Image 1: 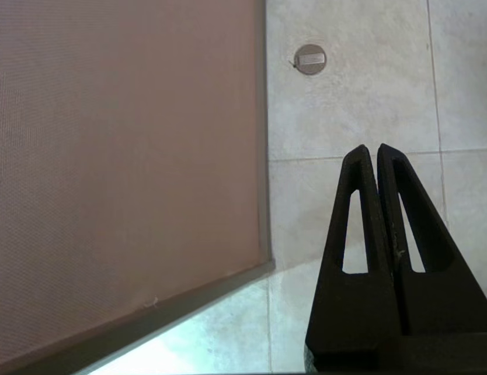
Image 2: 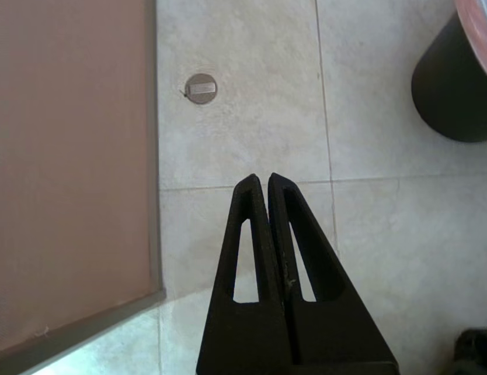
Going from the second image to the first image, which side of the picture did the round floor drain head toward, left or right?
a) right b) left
a) right
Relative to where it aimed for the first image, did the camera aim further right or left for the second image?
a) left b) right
b) right
